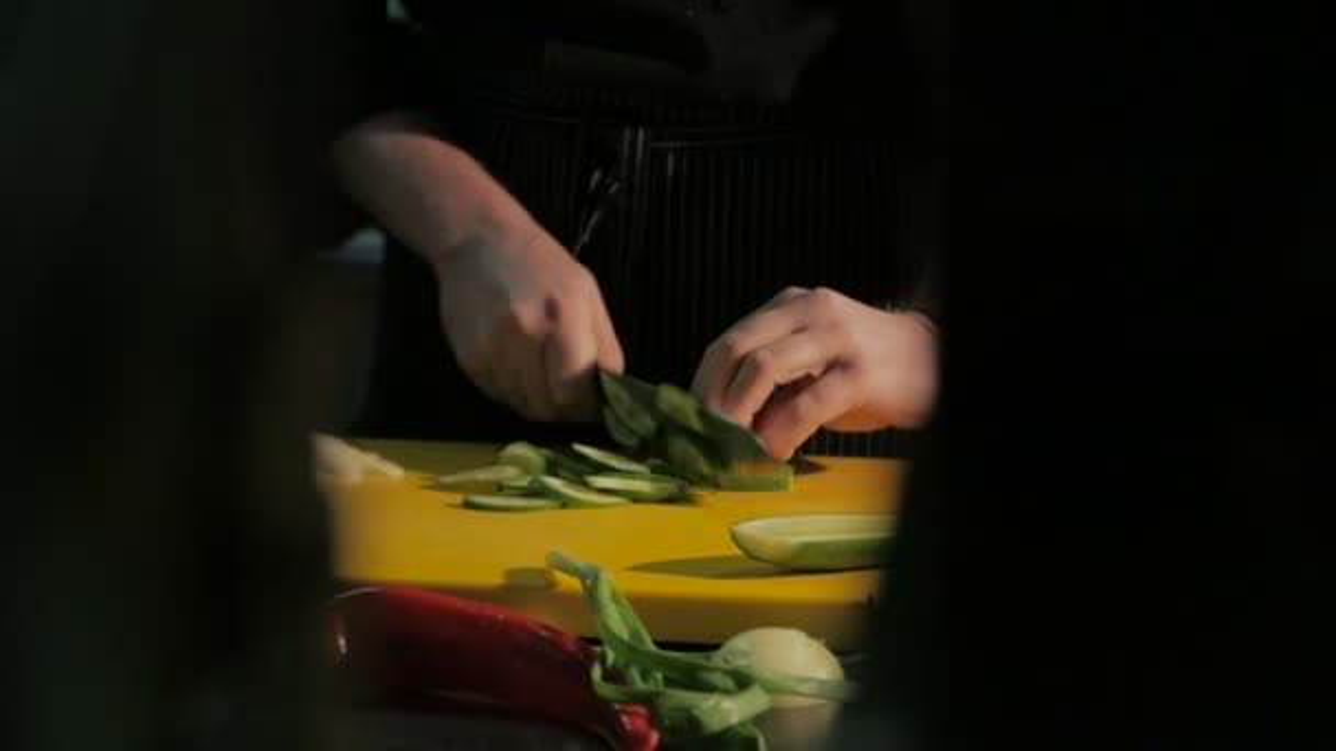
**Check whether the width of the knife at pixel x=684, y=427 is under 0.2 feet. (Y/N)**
Y

